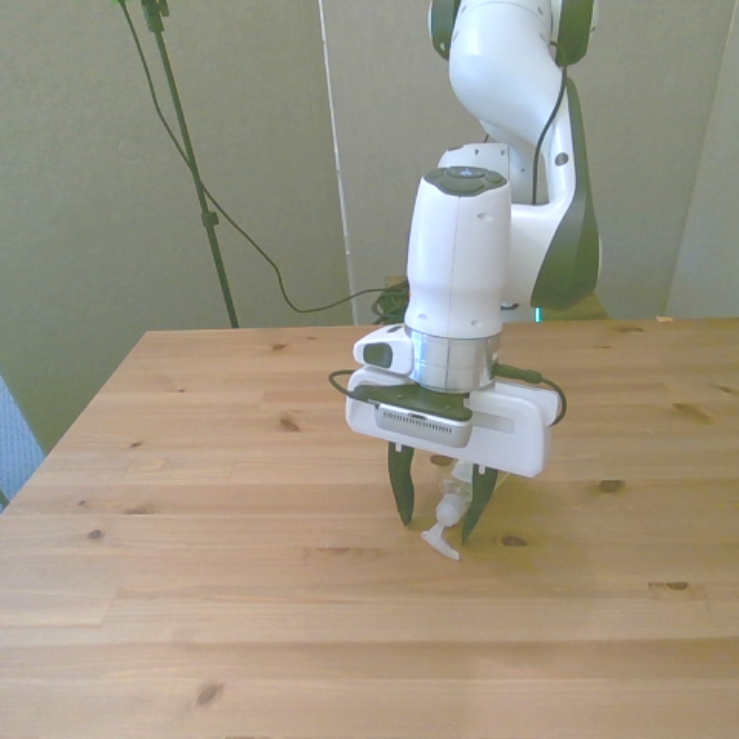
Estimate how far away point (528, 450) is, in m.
0.530
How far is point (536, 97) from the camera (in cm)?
60.6
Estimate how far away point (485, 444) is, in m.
0.546
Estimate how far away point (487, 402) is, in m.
0.532
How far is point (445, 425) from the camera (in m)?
0.558
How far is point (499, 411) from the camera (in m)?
0.530
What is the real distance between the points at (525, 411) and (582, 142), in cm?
27.7
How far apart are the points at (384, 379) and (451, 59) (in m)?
0.356
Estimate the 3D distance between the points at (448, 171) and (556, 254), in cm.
12.5
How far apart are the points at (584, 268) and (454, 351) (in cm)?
14.8
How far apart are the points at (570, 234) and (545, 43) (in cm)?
23.2
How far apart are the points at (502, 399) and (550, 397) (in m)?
0.041
